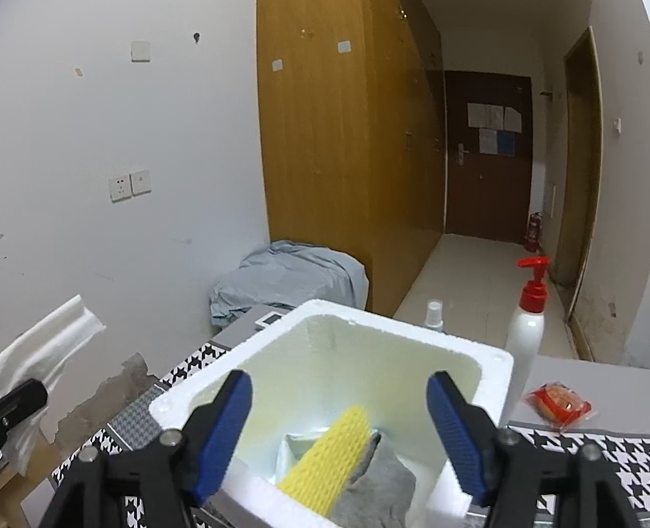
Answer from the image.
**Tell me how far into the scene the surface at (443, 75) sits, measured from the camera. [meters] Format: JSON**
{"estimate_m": 2.98}

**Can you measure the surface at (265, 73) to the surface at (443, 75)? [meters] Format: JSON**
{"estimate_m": 2.65}

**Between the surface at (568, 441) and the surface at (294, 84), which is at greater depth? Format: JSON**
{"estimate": "surface at (294, 84)"}

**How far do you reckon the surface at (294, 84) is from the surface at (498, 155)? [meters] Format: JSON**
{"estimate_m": 2.77}

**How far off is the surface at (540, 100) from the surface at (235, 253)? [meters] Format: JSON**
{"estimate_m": 3.54}

